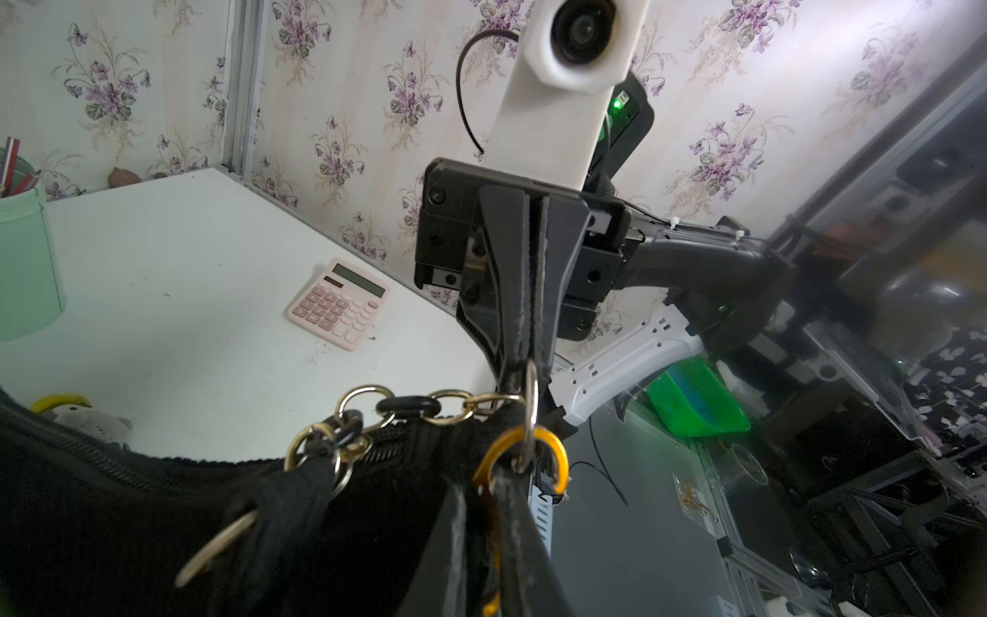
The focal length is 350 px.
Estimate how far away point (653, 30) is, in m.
0.552
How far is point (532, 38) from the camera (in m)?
0.112
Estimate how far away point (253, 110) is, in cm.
72.3
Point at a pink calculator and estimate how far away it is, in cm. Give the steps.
Pixel: (337, 307)
Endpoints: (309, 285), (376, 320)
Size in the image = sqrt((376 - 309)**2 + (320 - 285)**2) = 76 px
Real size ~ 12.2 cm
Distance = focal length * real size / size in the image = 350 * 12.2 / 76 = 56.2 cm
